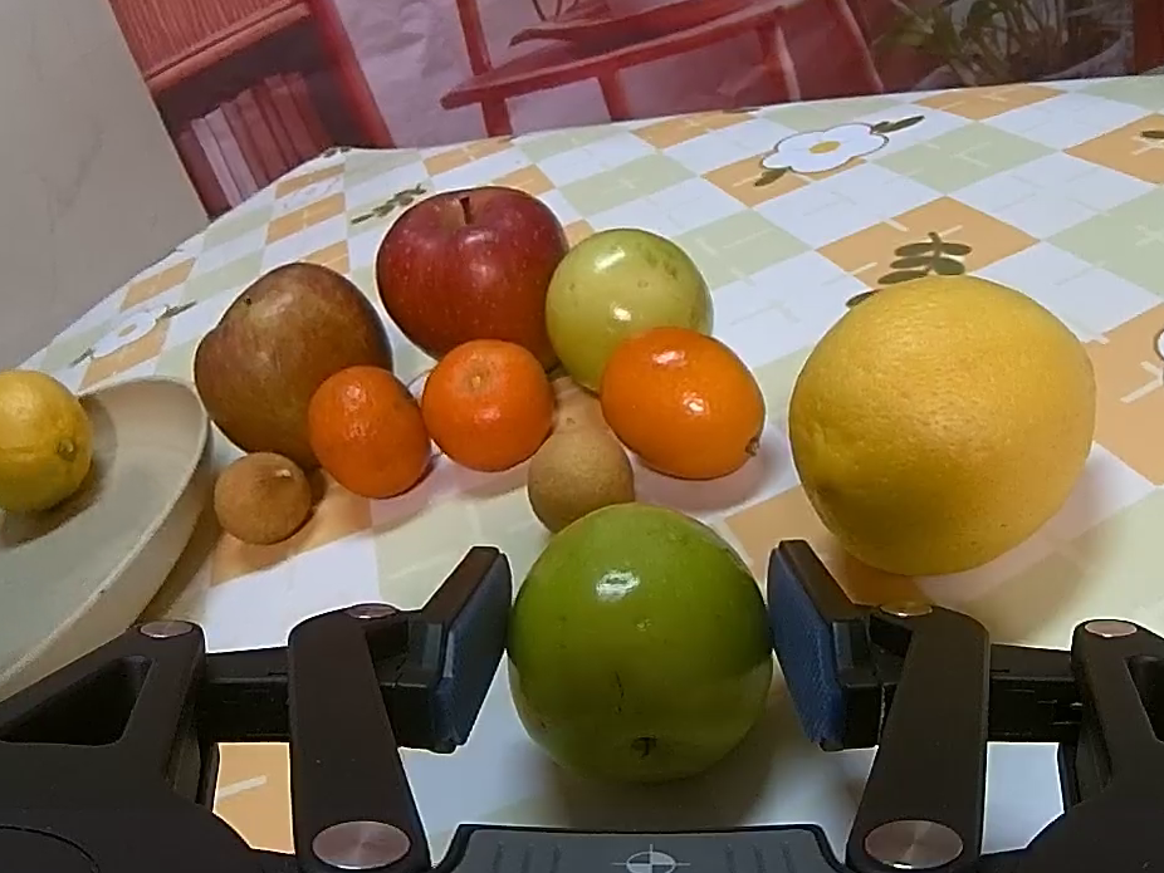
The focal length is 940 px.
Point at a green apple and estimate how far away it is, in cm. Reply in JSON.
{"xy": [622, 280], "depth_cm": 26.7}
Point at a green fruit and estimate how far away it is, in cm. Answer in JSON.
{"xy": [636, 626], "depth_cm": 13.1}
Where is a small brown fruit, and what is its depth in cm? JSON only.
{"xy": [259, 495], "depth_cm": 26.6}
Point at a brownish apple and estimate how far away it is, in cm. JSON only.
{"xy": [302, 325], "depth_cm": 28.6}
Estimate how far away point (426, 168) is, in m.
0.599
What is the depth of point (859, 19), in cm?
104.0
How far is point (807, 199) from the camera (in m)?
0.380
